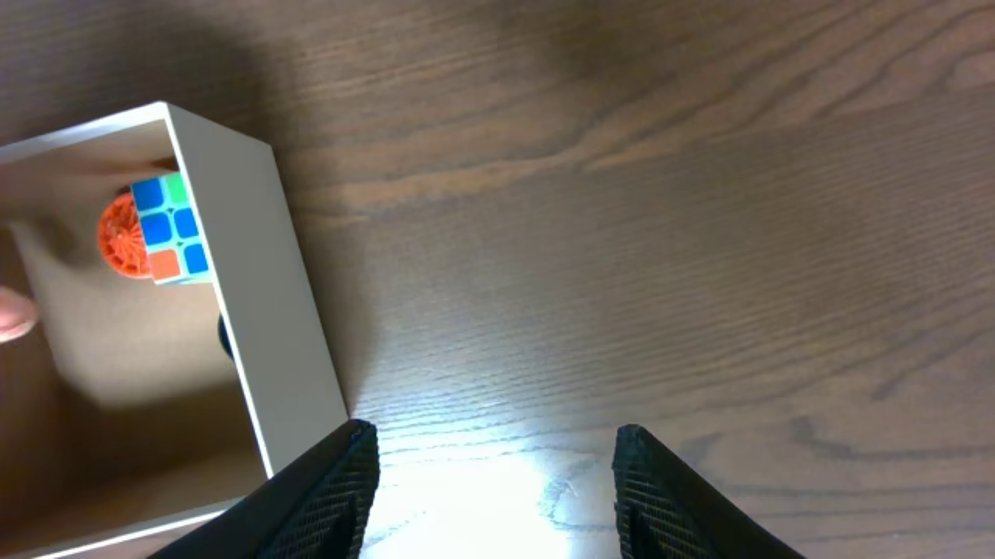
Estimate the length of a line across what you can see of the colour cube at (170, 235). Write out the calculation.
True size ≈ 5.7 cm
Endpoints: (156, 177), (183, 283)
Size in the image = √((183 - 156)² + (283 - 177)²) = 109 px
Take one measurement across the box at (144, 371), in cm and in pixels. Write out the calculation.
True size ≈ 18.3 cm
Endpoints: (82, 125), (183, 524)
Size in the image = √((183 - 82)² + (524 - 125)²) = 412 px
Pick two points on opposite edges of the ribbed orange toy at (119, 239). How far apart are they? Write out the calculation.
True size ≈ 4.4 cm
Endpoints: (111, 204), (129, 277)
Size in the image = √((129 - 111)² + (277 - 204)²) = 75 px
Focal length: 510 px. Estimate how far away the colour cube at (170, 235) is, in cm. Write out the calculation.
Depth = focal length × true size / size in the image = 510 × 5.7 / 109 = 26.7 cm
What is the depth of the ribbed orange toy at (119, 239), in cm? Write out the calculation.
Depth = focal length × true size / size in the image = 510 × 4.4 / 75 = 29.9 cm
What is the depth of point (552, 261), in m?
0.316
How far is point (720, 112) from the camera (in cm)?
30.7
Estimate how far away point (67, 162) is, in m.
0.245
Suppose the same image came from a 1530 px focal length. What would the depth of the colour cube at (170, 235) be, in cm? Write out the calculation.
Depth = focal length × true size / size in the image = 1530 × 5.7 / 109 = 80.0 cm
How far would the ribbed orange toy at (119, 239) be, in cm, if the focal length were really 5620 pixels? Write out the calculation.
Depth = focal length × true size / size in the image = 5620 × 4.4 / 75 = 329.7 cm
